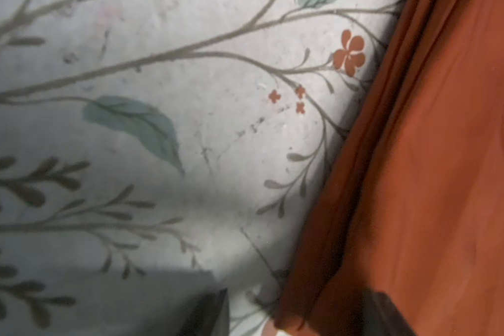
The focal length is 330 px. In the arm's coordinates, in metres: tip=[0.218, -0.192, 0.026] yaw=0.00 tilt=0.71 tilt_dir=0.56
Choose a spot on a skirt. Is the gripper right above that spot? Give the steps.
Skirt: at (309, 319)
Where the gripper would land: (263, 285)
Gap right in the picture ≈ 0.013 m
Gap up in the picture ≈ -0.012 m
Picture right, in the arm's axes = (cos(yaw), sin(yaw)) = (cos(0.00), sin(0.00)) = (1.000, 0.000)
Picture up, in the arm's axes = (-sin(yaw), cos(yaw)) = (0.000, 1.000)
Move = gap right × picture right + gap up × picture up = 0.013 × (1.000, 0.000) + (-0.012) × (0.000, 1.000) = (0.013, -0.012) m
New position = tip + move = (0.218, -0.192) + (0.013, -0.012) = (0.231, -0.204) m
Length of the move = √(0.013² + (-0.012)²) = 0.018 m
Lined up (within 0.02 m)? 0.018 < 0.02, so yes
